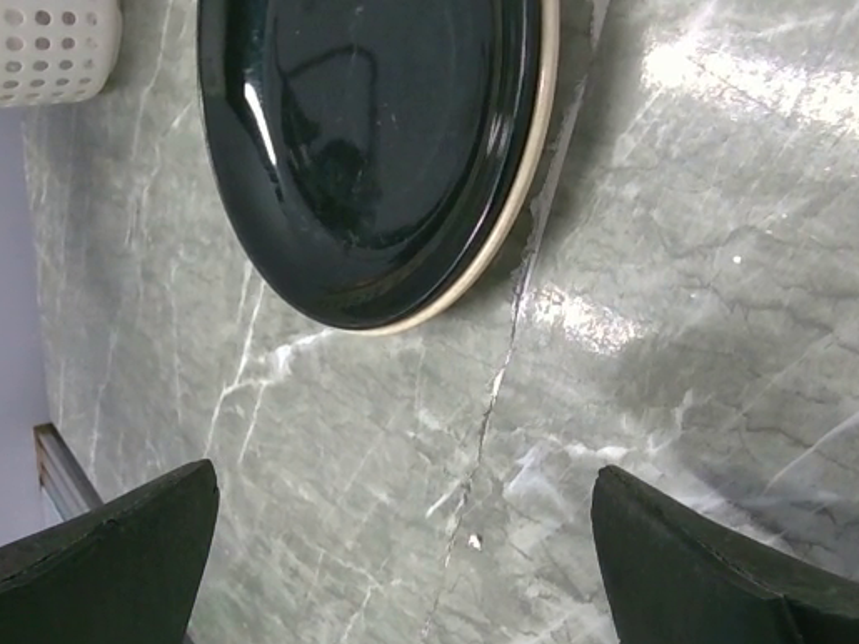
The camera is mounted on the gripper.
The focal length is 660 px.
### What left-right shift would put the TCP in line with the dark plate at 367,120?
Around 1.2 cm left.

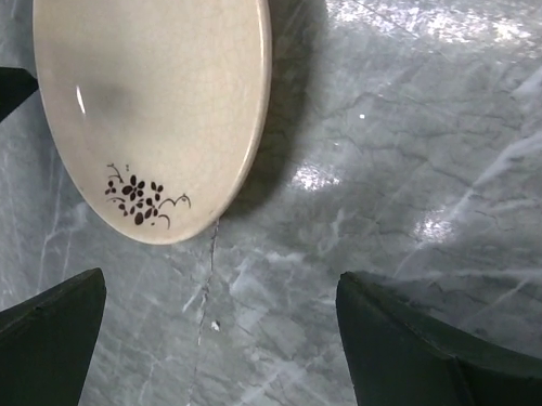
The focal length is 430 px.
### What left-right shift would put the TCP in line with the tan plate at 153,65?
Around 3.0 cm left.

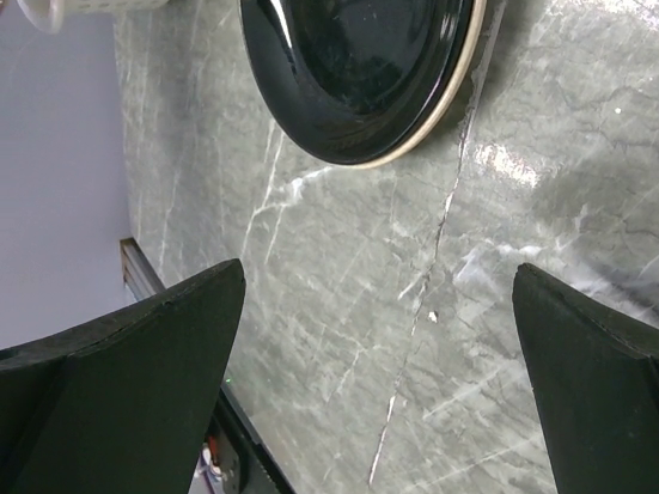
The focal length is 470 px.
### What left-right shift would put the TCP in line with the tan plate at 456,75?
Around 2.6 cm right.

